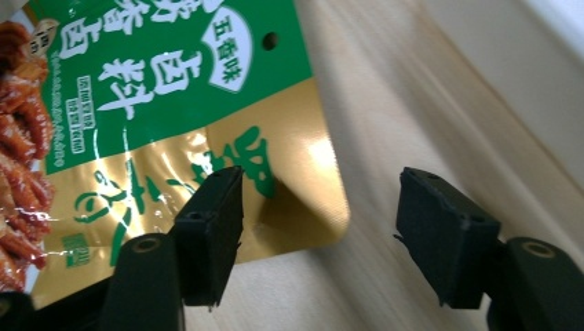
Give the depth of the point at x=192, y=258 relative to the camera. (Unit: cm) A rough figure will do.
About 7 cm.

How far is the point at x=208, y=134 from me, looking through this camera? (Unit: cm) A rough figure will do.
About 13 cm.

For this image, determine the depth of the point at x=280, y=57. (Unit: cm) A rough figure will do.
About 12 cm.

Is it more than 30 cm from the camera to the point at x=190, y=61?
No.

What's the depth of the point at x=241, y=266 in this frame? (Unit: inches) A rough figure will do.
About 5 in.

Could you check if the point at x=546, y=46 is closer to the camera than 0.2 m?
Yes.

